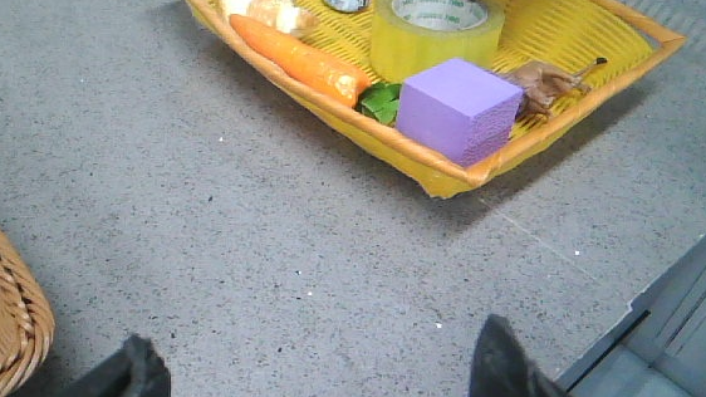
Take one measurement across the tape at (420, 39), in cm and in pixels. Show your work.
Real span: about 10.5 cm
Edges: (372, 32), (500, 32)
Span in the image = 500 - 372 = 128 px
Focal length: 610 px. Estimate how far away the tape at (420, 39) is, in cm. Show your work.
Distance from the camera = focal length * real span / span in the image = 610 * 10.5 / 128 = 50.0 cm
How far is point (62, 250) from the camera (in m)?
0.395
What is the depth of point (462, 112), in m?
0.392
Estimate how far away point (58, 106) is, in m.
0.502
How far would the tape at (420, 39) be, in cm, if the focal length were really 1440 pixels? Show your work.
Distance from the camera = focal length * real span / span in the image = 1440 * 10.5 / 128 = 118.1 cm
